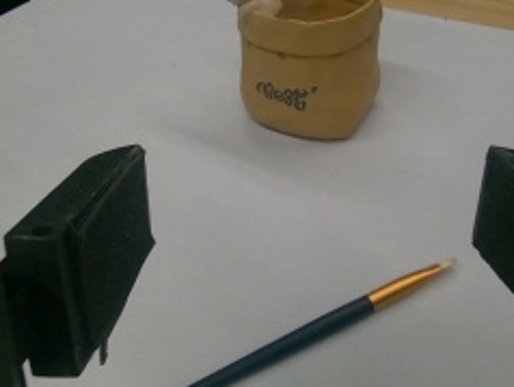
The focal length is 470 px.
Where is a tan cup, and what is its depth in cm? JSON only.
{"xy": [309, 48], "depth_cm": 23.2}
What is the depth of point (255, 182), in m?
0.26
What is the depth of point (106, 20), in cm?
43.4
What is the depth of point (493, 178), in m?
0.10
